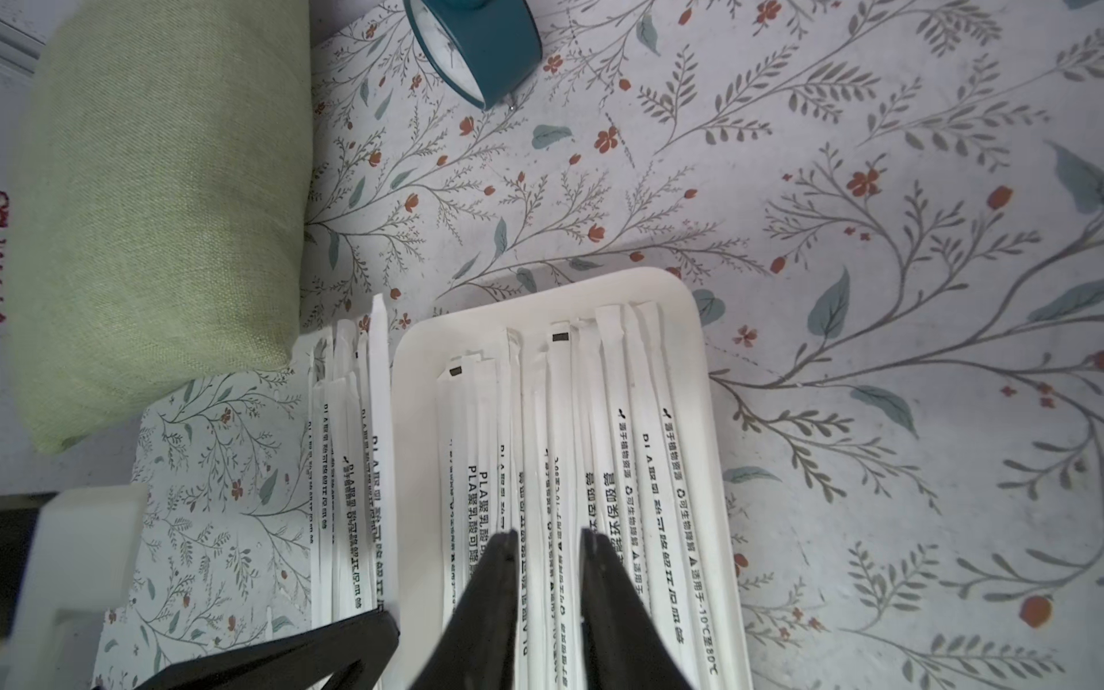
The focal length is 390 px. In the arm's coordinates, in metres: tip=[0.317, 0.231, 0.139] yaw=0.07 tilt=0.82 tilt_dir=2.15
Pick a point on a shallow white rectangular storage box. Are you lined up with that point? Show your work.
Shallow white rectangular storage box: at (454, 334)
Spot straight below the gripper: (659, 494)
Offset right in the image: about -0.119 m
Offset up in the image: about 0.087 m
Image right, in the arm's axes = (cos(yaw), sin(yaw)) = (cos(0.07), sin(0.07)) = (0.998, 0.070)
Image up, in the arm's axes = (-sin(yaw), cos(yaw)) = (-0.070, 0.998)
Move = offset right * image right + offset up * image up = -0.119 * (0.998, 0.070) + 0.087 * (-0.070, 0.998) = (-0.125, 0.078) m
Target = tip + move = (0.317, 0.231) + (-0.125, 0.078) = (0.192, 0.309) m
Distance to move = sqrt((-0.125)^2 + 0.078^2) = 0.147 m
Lined up (within 0.02 m)? 0.147 >= 0.02, so no
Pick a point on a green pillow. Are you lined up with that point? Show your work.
Green pillow: at (163, 168)
Spot straight below the gripper: (659, 494)
Offset right in the image: about -0.288 m
Offset up in the image: about 0.187 m
Image right, in the arm's axes = (cos(yaw), sin(yaw)) = (cos(0.07), sin(0.07)) = (0.998, 0.070)
Image up, in the arm's axes = (-sin(yaw), cos(yaw)) = (-0.070, 0.998)
Move = offset right * image right + offset up * image up = -0.288 * (0.998, 0.070) + 0.187 * (-0.070, 0.998) = (-0.301, 0.166) m
Target = tip + move = (0.317, 0.231) + (-0.301, 0.166) = (0.016, 0.397) m
Distance to move = sqrt((-0.301)^2 + 0.166^2) = 0.344 m
Lined up (within 0.02 m)? 0.344 >= 0.02, so no
